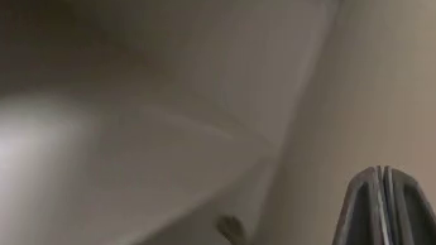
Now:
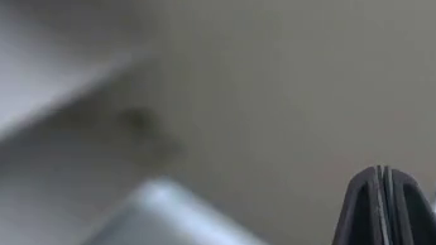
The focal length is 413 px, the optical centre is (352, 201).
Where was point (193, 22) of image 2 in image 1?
[320, 134]
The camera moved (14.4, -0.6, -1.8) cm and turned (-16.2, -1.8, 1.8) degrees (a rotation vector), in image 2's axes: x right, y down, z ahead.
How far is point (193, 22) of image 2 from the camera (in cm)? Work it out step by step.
In image 1: (320, 134)
Lens distortion: small
Without the rotation = (320, 134) rotated by (16.2, 1.8, -1.8) degrees = (327, 6)
Disparity in x = 327 − 193 = 134 px
Pixels from centre = 327 − 352 = -25 px
Depth = (focal length × move right − pixels from centre × move ahead) ÷ disparity = (413 × 14.4 − (-25) × (-1.8)) ÷ 134 = (5947.2 − 45) ÷ 134 = 5902.2 ÷ 134 = 44.0 cm
